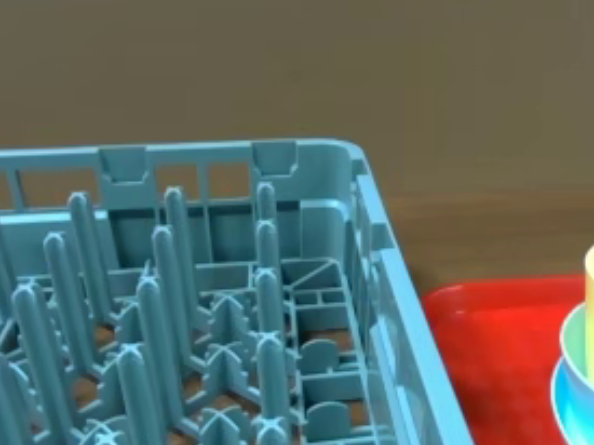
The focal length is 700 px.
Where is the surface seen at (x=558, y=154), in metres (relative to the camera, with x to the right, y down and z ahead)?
(0.236, -0.062, 0.613)

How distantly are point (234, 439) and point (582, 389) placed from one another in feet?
0.536

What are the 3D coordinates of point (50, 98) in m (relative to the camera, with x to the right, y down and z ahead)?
(-0.187, -0.095, 0.583)

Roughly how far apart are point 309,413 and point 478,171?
0.345 meters

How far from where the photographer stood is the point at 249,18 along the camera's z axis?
22.03 inches

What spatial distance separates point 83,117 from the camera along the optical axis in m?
0.590

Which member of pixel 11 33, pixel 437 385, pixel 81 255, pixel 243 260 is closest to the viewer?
pixel 437 385

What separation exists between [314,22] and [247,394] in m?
0.312

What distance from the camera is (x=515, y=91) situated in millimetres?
588

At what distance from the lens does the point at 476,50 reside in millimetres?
572

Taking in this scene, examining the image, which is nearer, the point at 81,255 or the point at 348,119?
the point at 81,255

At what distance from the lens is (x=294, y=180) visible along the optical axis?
0.474 meters

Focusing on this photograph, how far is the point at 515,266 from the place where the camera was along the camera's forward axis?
1.640 ft

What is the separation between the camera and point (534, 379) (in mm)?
378

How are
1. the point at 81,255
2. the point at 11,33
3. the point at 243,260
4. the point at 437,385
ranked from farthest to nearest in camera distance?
the point at 11,33
the point at 243,260
the point at 81,255
the point at 437,385

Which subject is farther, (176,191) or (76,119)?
(76,119)

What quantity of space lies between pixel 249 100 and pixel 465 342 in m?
0.279

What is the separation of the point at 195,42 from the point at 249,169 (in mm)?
150

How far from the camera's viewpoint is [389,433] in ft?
0.935

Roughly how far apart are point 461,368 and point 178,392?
15.7 centimetres

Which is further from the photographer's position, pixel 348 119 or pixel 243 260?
pixel 348 119

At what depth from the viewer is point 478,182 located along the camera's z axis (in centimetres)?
62.4

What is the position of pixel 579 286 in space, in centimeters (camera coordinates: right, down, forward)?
(18.9, 4.2, 44.7)
